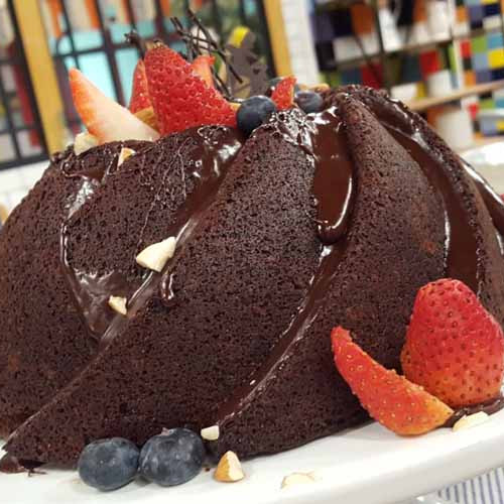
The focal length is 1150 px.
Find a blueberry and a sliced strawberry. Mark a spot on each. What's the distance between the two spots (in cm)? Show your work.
Blueberry: pixel (172, 457), depth ≈ 28.8 cm
Sliced strawberry: pixel (386, 390), depth ≈ 28.6 cm
Difference in the image plane ≈ 5.6 cm
Depth difference = 28.8 - 28.6 = 0.2 cm
Total distance = sqrt(difference in the image plane^2 + depth difference^2) = sqrt(5.6^2 + 0.2^2) = 5.6 cm
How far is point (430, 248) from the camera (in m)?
0.322
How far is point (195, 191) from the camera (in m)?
0.311
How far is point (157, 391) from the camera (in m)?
0.306
